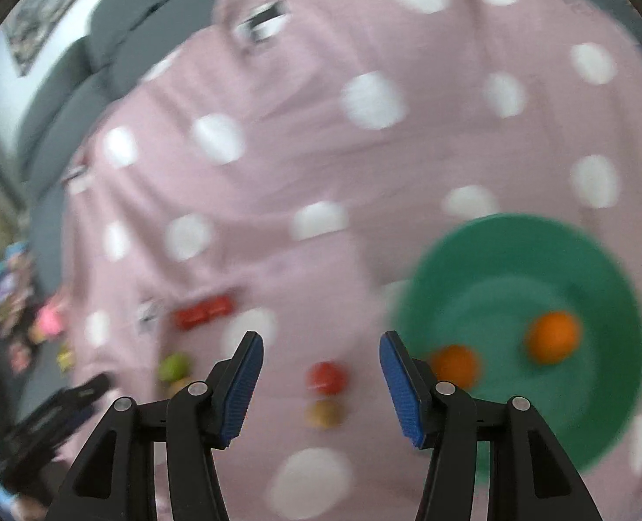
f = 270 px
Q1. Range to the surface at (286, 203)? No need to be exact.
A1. Approximately 36 cm.

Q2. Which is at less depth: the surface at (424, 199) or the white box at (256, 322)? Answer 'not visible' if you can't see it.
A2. not visible

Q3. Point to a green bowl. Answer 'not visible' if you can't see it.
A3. (522, 239)

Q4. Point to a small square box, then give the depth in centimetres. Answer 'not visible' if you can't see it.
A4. not visible

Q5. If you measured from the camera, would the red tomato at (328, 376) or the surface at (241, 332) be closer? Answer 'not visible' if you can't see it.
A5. The red tomato at (328, 376).

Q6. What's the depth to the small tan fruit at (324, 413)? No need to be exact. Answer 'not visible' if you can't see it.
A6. Approximately 19 cm.

